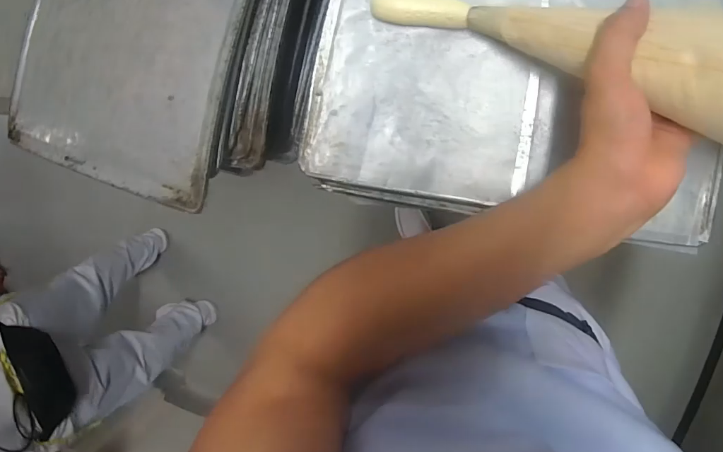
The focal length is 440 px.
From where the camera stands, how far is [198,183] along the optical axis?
30.3 centimetres

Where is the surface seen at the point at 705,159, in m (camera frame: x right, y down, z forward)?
(0.274, -0.049, 0.269)

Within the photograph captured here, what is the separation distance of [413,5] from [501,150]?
12.8 centimetres

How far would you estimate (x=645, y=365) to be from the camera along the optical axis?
4.052 ft

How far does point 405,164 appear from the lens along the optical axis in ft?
1.074

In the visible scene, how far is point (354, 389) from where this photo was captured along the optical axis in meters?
0.305

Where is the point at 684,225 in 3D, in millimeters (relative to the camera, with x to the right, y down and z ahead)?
(249, 6, 272)

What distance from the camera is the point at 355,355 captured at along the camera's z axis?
29.0cm

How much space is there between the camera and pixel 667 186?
206 mm

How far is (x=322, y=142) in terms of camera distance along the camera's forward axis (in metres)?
0.326

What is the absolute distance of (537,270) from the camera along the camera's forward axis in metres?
0.243

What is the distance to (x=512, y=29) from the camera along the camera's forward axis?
0.836ft

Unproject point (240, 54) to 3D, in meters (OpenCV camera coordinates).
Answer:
(-0.098, -0.125, 0.305)
